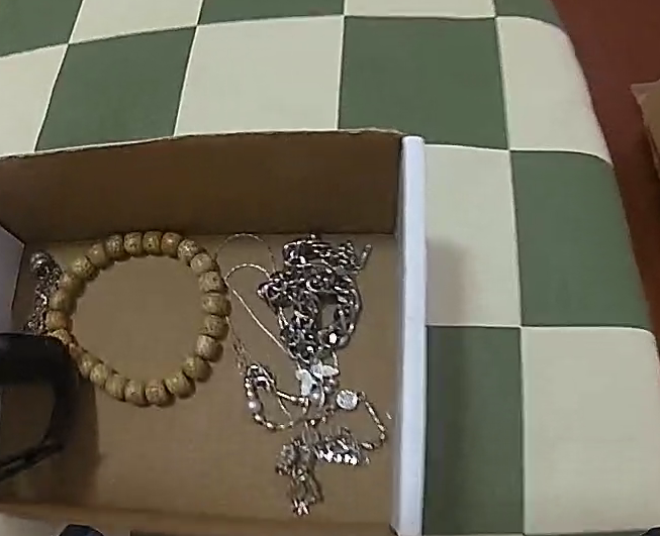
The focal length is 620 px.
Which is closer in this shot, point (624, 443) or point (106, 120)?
point (624, 443)

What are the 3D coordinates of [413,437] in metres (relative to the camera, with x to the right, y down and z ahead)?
(0.021, 0.042, 0.149)

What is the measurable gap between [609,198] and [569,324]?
6.1 centimetres

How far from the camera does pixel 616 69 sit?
30.70 inches

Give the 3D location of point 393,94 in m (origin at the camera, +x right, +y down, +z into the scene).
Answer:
(0.027, -0.077, 0.268)

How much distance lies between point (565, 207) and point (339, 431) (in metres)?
0.13

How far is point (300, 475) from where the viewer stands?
21.3cm

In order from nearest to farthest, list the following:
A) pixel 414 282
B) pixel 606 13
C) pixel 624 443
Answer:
1. pixel 414 282
2. pixel 624 443
3. pixel 606 13

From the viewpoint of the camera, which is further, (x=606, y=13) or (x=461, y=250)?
(x=606, y=13)

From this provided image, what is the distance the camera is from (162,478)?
0.22 m

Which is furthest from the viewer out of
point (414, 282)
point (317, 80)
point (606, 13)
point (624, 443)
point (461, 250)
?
point (606, 13)

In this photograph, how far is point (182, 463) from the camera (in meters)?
0.22

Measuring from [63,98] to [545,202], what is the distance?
23.3 cm

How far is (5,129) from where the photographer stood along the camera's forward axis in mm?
284

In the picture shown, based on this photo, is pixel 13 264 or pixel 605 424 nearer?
pixel 605 424

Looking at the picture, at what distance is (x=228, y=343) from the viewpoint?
0.23 m

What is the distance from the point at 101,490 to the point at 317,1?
0.24 meters

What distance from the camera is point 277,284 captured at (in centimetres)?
23.9

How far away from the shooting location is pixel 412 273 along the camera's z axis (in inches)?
6.50

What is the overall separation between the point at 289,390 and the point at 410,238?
85mm

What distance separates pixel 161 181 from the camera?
20.9 centimetres

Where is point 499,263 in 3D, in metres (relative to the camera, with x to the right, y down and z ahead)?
(0.066, -0.002, 0.237)

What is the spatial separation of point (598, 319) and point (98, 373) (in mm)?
196
